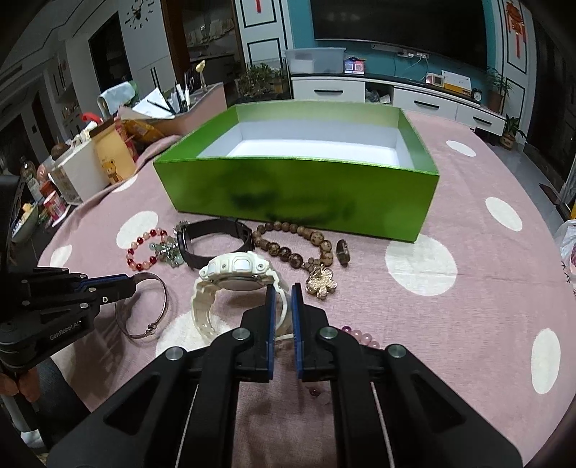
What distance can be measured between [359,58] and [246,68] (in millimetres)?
1087

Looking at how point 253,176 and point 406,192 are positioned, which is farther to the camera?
point 253,176

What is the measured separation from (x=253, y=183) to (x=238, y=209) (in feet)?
0.135

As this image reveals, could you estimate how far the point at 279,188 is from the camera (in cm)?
18.4

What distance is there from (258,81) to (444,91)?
1.607m

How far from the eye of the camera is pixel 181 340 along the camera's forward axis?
0.470 feet

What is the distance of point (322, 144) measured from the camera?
0.332m

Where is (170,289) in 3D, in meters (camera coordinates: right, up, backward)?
(-0.104, -0.051, -0.177)

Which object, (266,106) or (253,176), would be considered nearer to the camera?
(253,176)

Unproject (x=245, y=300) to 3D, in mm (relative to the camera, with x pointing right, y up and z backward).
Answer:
(-31, -52, -164)

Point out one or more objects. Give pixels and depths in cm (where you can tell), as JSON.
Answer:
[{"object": "gold flower brooch", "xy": [320, 281], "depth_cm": 15.6}, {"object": "open green box", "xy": [299, 191], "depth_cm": 17.9}, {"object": "dark ring", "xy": [343, 252]}, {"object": "white watch", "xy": [234, 274], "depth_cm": 12.2}, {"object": "brown bead bracelet", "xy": [295, 245]}, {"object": "pink bead string", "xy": [362, 337]}]

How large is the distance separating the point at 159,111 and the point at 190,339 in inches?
19.29

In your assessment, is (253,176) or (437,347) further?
(253,176)

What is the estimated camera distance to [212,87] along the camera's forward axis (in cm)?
46.2

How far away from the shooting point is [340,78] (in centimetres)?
138.9

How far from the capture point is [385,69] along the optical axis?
143.9 cm

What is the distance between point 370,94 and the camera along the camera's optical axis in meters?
1.465

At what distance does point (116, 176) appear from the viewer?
1.137ft
